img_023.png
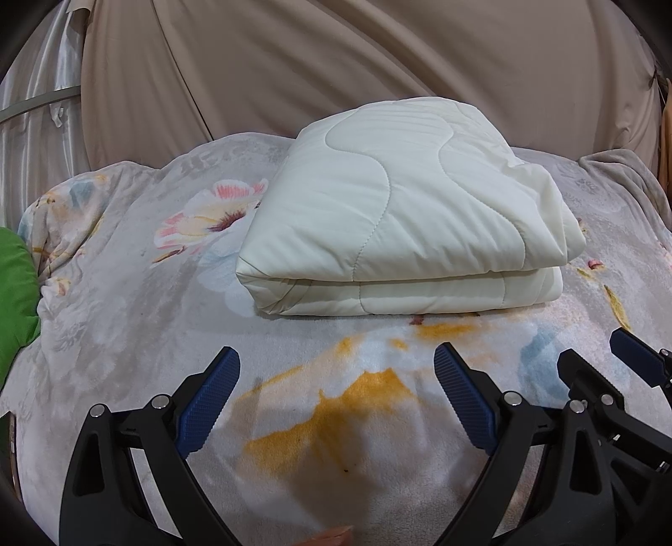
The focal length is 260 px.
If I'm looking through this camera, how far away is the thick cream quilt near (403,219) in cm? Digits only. 13.7
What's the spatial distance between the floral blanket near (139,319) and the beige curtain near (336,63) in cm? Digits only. 50.3
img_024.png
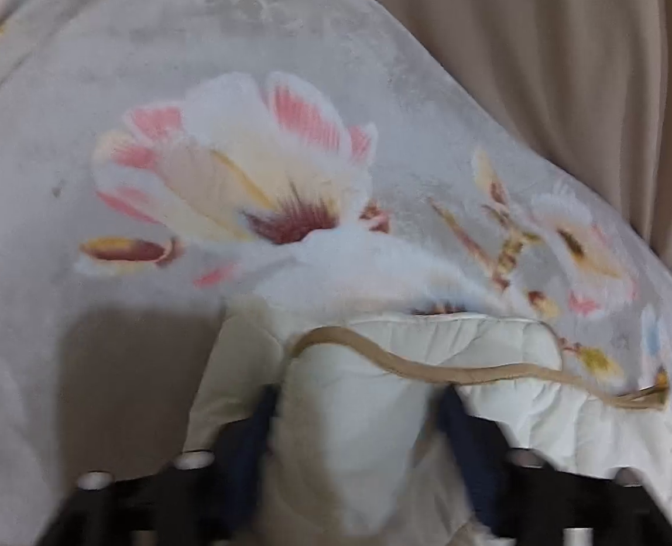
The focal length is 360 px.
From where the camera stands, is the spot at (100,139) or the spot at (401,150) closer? spot at (100,139)
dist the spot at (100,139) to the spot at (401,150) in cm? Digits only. 22.9
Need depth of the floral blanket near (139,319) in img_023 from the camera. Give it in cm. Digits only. 20.2
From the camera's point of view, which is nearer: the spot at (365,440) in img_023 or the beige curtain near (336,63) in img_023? spot at (365,440) in img_023
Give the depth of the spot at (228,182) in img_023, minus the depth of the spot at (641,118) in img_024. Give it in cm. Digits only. 14.2
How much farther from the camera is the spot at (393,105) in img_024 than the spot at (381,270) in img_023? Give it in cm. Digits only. 15.2
